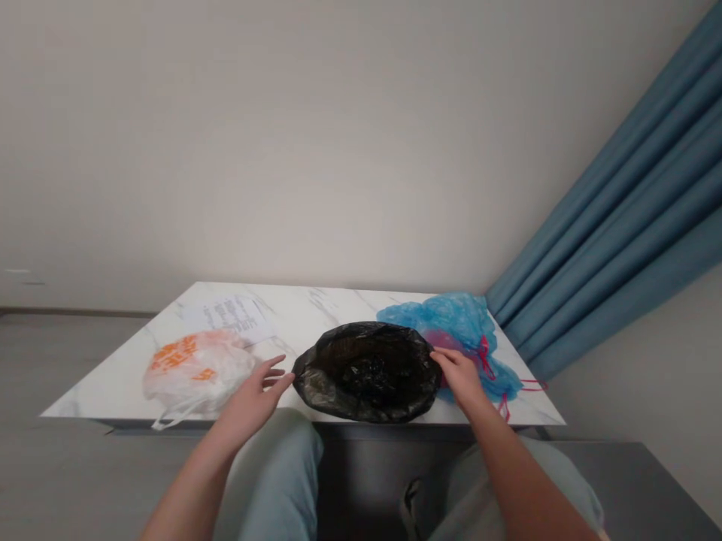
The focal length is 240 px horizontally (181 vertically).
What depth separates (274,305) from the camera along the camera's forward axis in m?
0.893

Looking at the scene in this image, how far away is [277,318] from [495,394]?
720 millimetres

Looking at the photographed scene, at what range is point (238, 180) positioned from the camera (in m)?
1.648

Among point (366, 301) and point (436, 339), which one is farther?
point (366, 301)

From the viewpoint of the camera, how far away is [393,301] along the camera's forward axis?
944mm

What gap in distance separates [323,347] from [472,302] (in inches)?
22.29

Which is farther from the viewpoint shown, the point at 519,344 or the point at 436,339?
the point at 519,344

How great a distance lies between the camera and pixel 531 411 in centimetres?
59.0

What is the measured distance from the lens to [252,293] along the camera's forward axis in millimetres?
938

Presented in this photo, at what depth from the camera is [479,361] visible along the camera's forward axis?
62.0 centimetres

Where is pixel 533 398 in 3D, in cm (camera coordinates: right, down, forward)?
(48.4, 47.5, 62.4)

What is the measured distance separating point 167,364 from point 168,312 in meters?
0.390

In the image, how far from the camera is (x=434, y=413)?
0.559m

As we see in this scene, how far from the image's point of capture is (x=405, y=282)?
1904mm

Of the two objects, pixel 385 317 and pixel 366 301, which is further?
pixel 366 301

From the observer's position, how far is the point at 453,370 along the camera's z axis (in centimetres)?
38.5

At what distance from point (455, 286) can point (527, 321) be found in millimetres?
1074

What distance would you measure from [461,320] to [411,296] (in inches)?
11.50

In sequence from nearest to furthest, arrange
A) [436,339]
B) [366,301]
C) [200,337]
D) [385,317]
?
[200,337]
[436,339]
[385,317]
[366,301]

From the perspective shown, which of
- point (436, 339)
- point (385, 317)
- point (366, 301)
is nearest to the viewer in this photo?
point (436, 339)

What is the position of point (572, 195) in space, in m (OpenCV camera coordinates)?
(0.572, -0.267, 0.628)

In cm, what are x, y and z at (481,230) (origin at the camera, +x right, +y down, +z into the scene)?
(90.6, -39.1, 176.0)

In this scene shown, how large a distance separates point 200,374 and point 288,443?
0.289m
